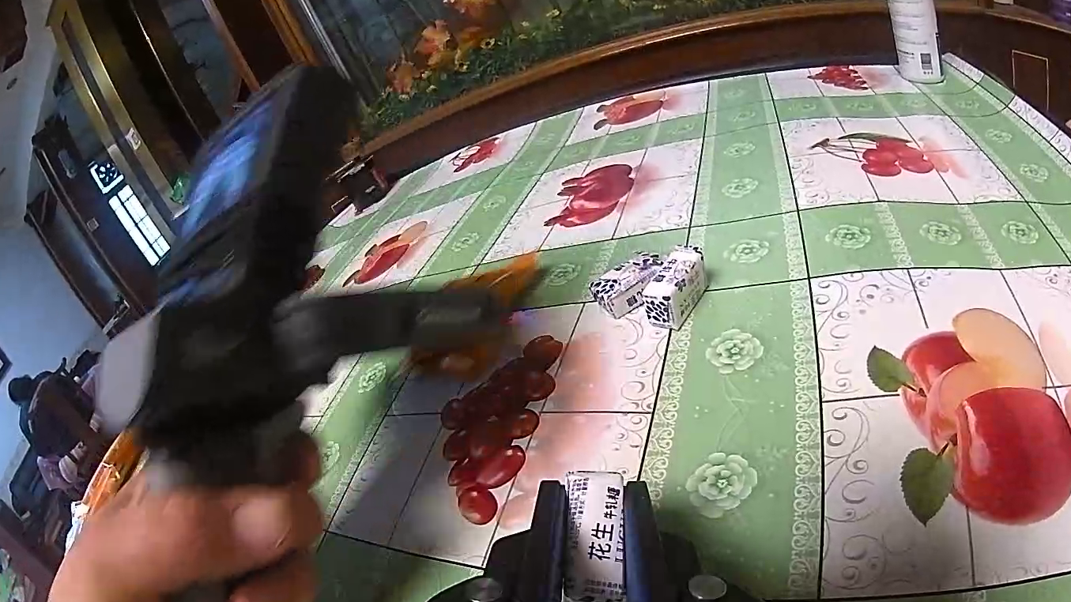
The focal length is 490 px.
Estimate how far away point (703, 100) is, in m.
0.398
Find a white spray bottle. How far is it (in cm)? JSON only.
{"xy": [915, 13], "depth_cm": 25.9}
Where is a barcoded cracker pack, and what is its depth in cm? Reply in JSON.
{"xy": [678, 284], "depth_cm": 19.1}
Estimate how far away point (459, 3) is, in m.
0.937
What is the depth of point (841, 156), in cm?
25.2
